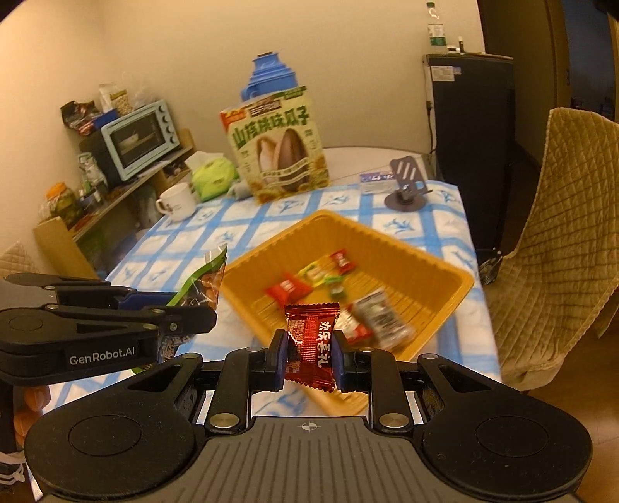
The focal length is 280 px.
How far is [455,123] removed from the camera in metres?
0.778

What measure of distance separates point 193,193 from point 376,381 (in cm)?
85.4

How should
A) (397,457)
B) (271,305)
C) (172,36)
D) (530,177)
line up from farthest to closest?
(530,177) → (172,36) → (271,305) → (397,457)

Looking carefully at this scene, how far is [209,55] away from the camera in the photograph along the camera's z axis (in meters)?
1.063

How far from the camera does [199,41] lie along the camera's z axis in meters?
1.012

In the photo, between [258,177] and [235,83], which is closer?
[258,177]

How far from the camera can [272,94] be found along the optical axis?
1.741 feet

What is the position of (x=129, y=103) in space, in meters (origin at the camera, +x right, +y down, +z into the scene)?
(-0.898, -0.821, 1.074)

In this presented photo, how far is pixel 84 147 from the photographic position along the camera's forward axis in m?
1.015

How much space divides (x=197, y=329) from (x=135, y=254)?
25.16 inches

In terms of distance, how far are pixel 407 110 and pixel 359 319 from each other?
1.093 metres

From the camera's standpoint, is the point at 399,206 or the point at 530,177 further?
the point at 530,177

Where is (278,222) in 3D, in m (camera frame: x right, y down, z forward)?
(-0.064, -0.096, 0.607)

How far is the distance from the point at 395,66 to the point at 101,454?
132.0cm

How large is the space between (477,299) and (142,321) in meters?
0.383

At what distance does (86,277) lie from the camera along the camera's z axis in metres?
0.920

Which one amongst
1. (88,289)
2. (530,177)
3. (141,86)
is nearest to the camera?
(88,289)

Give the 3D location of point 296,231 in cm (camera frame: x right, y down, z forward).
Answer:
(-1.9, -5.6, 44.8)

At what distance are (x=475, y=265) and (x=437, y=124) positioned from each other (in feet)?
2.060

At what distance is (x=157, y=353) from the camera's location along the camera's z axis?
0.400 feet

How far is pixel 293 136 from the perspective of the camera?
596mm

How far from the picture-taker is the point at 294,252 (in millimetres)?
452

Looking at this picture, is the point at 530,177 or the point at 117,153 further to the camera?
the point at 530,177
